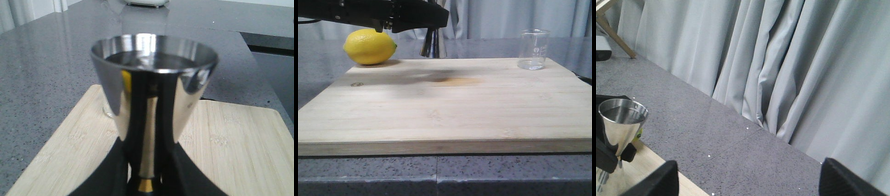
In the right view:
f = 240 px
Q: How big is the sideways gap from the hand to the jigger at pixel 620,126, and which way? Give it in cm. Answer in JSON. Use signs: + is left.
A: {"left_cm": 13.2}
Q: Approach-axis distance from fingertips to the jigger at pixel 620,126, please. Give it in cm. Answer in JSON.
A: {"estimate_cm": 12.4}
